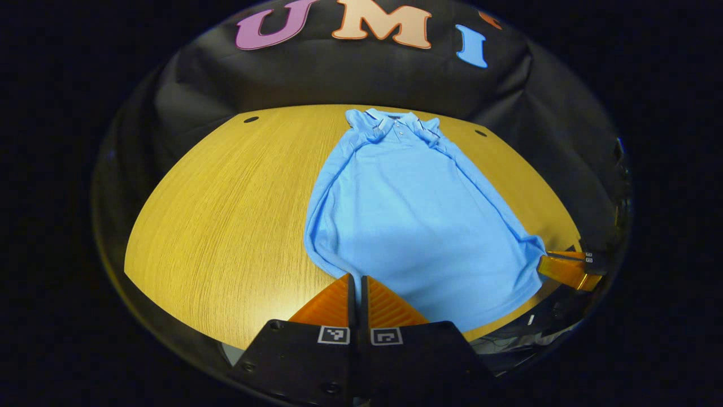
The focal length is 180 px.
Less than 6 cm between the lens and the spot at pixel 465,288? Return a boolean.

False

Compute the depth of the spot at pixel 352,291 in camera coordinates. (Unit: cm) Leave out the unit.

11.3

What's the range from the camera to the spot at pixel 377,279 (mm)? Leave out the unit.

166

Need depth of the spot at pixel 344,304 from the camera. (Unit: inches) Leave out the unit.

3.8

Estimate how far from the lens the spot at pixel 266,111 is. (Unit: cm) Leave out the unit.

51.3

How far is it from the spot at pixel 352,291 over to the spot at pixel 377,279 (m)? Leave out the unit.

0.060

